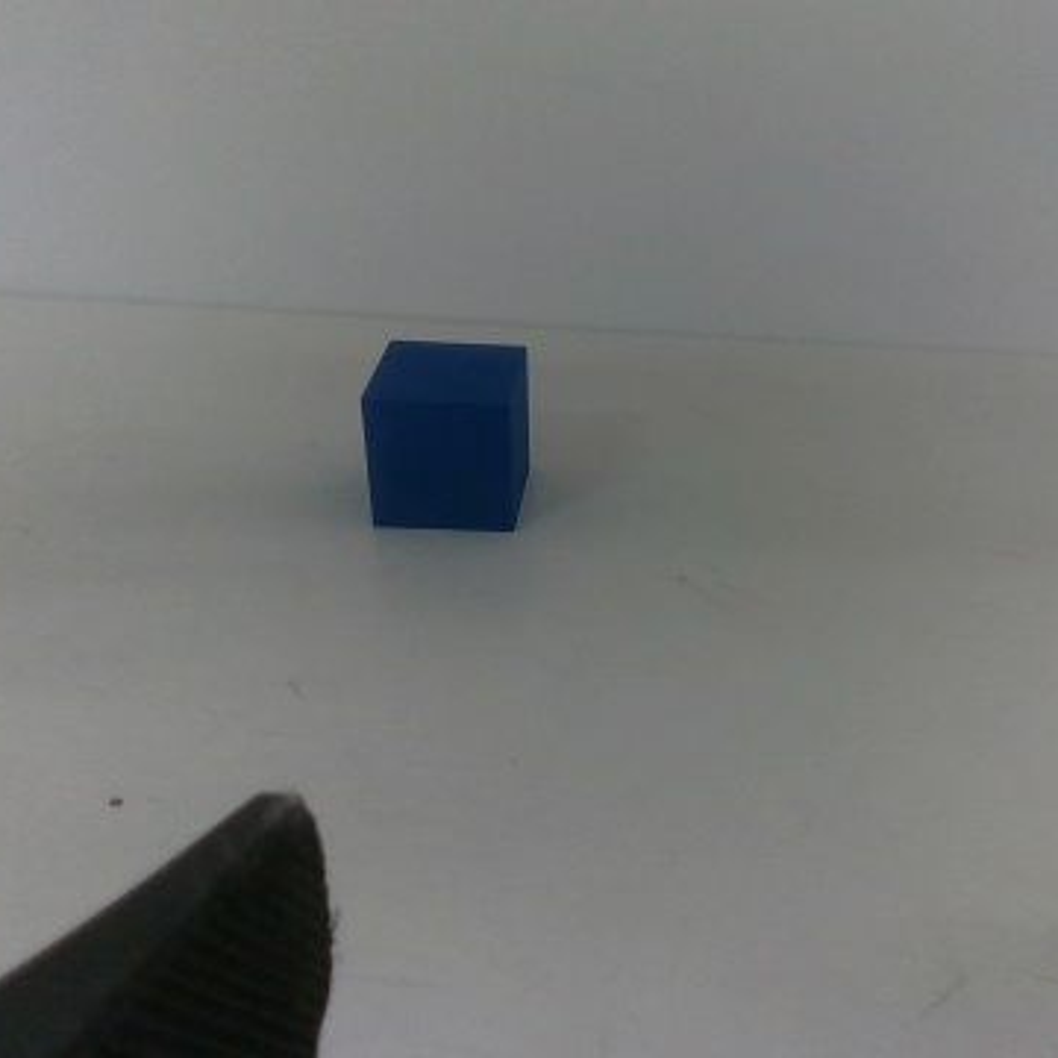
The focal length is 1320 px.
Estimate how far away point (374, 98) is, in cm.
60.6
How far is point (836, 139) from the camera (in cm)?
60.0
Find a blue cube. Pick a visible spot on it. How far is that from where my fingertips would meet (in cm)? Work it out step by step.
Where the fingertips would meet: pixel (726, 894), depth: about 11.9 cm
Blue cube: pixel (445, 395), depth: about 44.9 cm
Forward = object depth - fingertip depth = 44.9 - 11.9 = 33.0 cm
Right of the fingertips: about -7.5 cm
Down from the fingertips: about -8.0 cm
Distance = sqrt(forward^2 + right^2 + down^2) = sqrt(33.0^2 + (-7.5)^2 + (-8.0)^2) = 34.8 cm
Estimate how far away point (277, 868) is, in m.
0.103
